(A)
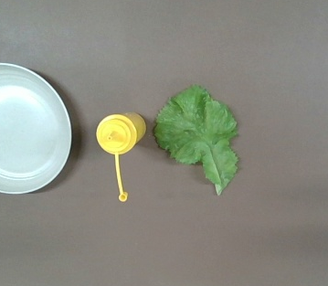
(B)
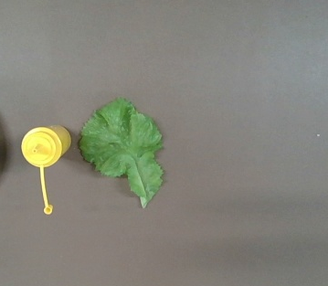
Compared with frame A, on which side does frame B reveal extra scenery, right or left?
right

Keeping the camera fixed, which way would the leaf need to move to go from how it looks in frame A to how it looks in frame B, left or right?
left

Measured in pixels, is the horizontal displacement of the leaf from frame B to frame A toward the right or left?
right

